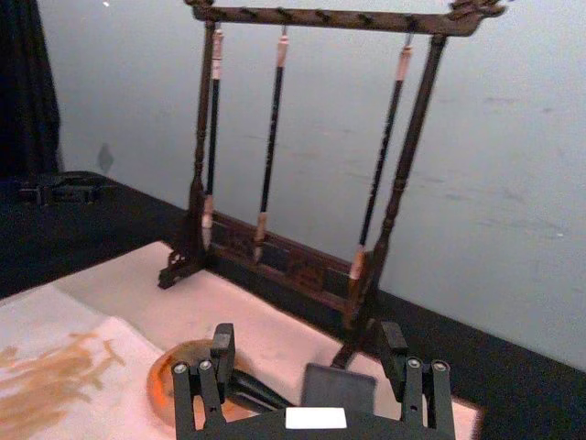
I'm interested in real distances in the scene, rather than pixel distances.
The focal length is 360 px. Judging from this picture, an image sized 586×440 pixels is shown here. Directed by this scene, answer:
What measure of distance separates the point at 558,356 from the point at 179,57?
74.3 cm

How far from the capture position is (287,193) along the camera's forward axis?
604mm

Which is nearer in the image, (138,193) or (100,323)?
(100,323)

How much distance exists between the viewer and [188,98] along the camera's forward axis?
669 millimetres

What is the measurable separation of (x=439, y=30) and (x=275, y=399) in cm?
32.0

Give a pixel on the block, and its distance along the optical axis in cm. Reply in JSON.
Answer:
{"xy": [338, 384], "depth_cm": 30.4}

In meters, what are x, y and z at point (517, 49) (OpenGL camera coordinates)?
(0.247, 0.186, -0.388)

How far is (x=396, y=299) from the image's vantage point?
0.53 meters

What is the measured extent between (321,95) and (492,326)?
15.65 inches

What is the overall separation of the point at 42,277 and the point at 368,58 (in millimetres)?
519

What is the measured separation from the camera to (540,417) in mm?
358

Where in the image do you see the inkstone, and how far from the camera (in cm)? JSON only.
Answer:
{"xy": [163, 377], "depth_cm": 32.8}

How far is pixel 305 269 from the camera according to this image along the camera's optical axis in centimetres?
41.6

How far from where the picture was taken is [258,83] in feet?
1.90

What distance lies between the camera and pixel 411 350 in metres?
0.43

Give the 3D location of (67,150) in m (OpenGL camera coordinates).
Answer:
(-0.599, 0.186, -0.957)

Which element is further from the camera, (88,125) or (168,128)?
(88,125)

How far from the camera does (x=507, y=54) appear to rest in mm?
394

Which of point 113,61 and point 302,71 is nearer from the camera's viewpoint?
point 302,71
